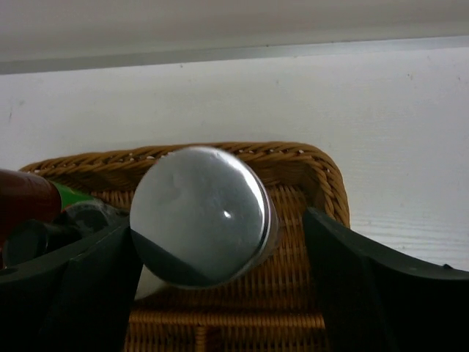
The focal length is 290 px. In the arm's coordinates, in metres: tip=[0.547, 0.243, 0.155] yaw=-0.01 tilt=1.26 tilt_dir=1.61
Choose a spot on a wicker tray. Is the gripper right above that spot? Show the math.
Wicker tray: at (250, 324)
Where the gripper would land: (226, 215)
Error right in the image ≈ 0.003 m
Error up in the image ≈ -0.056 m
Image right, in the arm's axes = (cos(yaw), sin(yaw)) = (cos(-0.01), sin(-0.01)) = (1.000, -0.010)
Image up, in the arm's axes = (-sin(yaw), cos(yaw)) = (0.010, 1.000)
Move = error right × image right + error up × image up = 0.003 × (1.000, -0.010) + (-0.056) × (0.010, 1.000) = (0.002, -0.056) m
New position = tip + move = (0.547, 0.243) + (0.002, -0.056) = (0.549, 0.187) m
Distance to move = √(0.002² + (-0.056)²) = 0.056 m
Lined up (within 0.02 m)? 0.056 ≥ 0.02, so no
